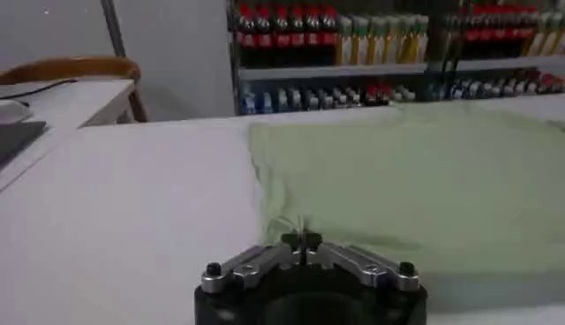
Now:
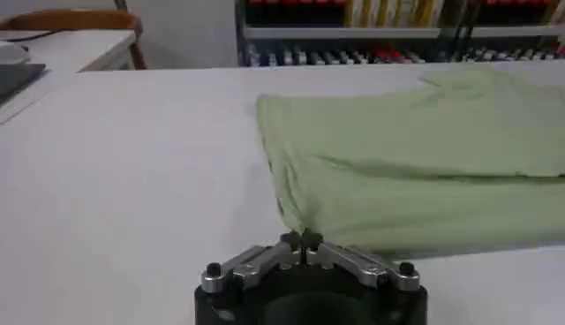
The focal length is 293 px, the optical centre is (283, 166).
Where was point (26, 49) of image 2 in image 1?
[27, 105]
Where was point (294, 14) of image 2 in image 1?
[287, 56]
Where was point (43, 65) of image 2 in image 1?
[44, 123]
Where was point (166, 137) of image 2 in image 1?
[167, 198]
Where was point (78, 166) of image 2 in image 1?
[78, 236]
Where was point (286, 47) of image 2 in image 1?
[280, 86]
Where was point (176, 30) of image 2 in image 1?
[172, 73]
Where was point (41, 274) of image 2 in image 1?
out of view
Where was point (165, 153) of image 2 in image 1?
[167, 216]
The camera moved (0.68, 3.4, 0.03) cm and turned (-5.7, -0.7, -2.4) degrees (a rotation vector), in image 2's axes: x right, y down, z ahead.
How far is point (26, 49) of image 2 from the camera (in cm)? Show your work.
Same point in image 1: (27, 105)
Lens distortion: small
Corrected for the turn = (27, 105) rotated by (5.7, 0.7, 2.4) degrees = (30, 64)
Parallax in y = 64 - 49 = 15 px
Pixels from centre = 64 - 166 = -102 px
Depth = (focal length · move down - pixels from centre · move ahead) / parallax = (293 · 3.4 - (-102) · 0.03) / 15 = (996.2 - (-3.06)) / 15 = 999.26 / 15 = 66.6 cm
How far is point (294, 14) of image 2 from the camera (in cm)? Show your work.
Same point in image 1: (287, 56)
Lens distortion: small
Corrected for the turn = (287, 56) rotated by (5.7, 0.7, 2.4) degrees = (296, 22)
Parallax in y = 22 - 14 = 8 px, too small to triangulate
Depth by eye ≈ 123.3 cm
